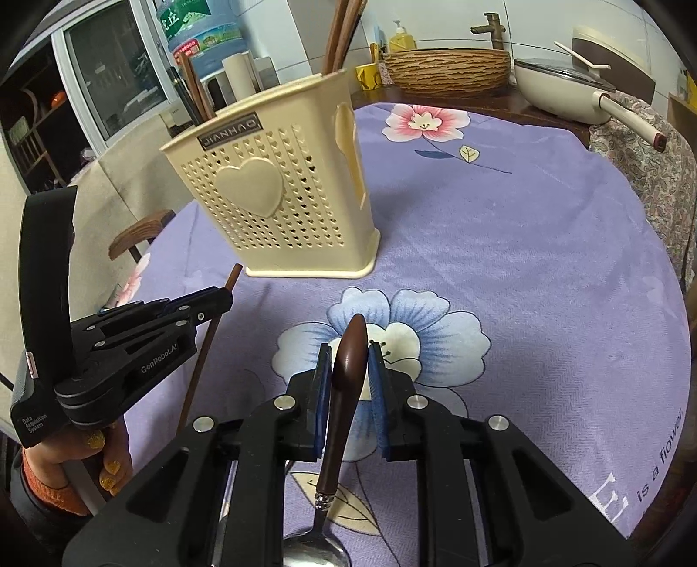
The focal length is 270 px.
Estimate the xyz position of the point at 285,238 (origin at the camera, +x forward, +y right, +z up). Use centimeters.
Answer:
(21.1, -5.0, 3.5)

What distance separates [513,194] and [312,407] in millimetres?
282

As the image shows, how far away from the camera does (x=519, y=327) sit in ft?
0.496

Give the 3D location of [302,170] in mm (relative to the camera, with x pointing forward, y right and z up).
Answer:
(153, -28, 68)

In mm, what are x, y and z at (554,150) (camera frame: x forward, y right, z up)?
(258, 289, 183)

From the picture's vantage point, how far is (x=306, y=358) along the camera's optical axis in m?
0.187

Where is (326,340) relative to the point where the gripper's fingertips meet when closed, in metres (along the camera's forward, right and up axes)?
(0.063, -0.017, -0.007)

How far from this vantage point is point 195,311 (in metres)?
0.150

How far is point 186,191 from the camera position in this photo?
0.920 m

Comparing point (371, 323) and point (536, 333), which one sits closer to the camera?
point (536, 333)

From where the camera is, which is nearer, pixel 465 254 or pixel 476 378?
pixel 476 378

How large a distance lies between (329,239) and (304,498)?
0.180 meters

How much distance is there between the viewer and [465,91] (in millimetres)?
512

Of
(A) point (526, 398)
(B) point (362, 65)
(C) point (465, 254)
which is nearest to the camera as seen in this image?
(A) point (526, 398)

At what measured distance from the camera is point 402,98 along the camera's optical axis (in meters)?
0.632

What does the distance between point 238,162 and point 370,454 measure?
199 millimetres

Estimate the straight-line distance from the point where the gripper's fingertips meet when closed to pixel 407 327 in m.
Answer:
0.066

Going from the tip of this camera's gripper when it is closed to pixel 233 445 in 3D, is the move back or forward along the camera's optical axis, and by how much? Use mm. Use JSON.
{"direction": "back", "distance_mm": 70}

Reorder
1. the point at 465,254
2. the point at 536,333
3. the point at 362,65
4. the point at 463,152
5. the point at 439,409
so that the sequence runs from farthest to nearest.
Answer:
the point at 362,65, the point at 463,152, the point at 465,254, the point at 536,333, the point at 439,409

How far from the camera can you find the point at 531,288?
16.6 centimetres

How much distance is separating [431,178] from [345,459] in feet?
0.979

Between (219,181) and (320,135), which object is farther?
(219,181)

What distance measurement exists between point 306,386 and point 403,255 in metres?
0.164

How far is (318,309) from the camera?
0.701ft

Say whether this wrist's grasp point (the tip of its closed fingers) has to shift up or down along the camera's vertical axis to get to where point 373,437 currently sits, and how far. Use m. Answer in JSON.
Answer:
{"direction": "down", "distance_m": 0.055}

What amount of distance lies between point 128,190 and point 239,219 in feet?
3.056

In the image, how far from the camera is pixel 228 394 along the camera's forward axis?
180 millimetres
